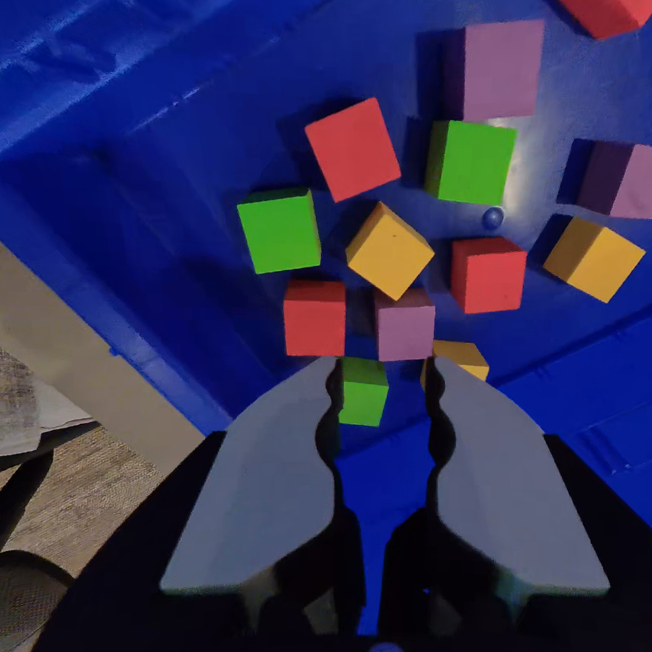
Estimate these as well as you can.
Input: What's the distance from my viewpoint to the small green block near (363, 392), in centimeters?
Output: Approx. 18.9 centimeters
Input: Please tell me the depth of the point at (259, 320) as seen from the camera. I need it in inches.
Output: Approx. 8.0 inches
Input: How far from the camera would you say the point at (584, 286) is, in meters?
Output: Approx. 0.167 meters
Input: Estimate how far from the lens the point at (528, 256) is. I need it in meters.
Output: Approx. 0.188 meters
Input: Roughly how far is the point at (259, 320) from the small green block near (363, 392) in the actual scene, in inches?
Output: Approx. 2.4 inches
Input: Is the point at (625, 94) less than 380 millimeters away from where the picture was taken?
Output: Yes
